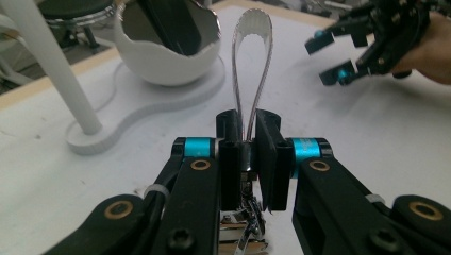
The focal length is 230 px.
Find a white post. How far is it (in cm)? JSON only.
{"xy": [56, 67], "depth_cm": 20.4}
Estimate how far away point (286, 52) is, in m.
0.420
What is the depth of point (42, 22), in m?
0.183
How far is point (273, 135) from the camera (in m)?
0.089
